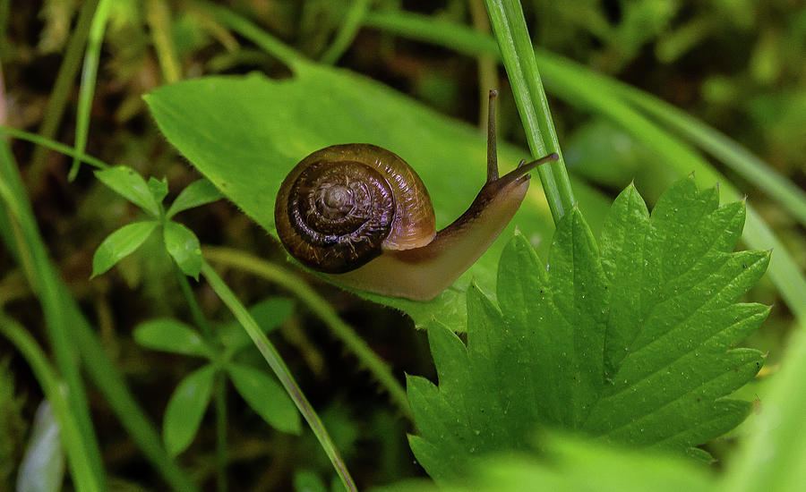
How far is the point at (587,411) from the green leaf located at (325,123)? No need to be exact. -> 5 centimeters or so.
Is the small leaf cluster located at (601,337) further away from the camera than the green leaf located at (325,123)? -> no
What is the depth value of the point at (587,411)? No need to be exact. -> It's 7 centimeters away.
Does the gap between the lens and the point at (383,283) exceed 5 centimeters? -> yes
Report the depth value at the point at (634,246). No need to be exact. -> It's about 7 centimeters away.
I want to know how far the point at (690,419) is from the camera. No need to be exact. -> I'd say 7 centimeters.
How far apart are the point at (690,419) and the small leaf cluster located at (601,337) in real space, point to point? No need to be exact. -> Somewhere around 1 centimeter.
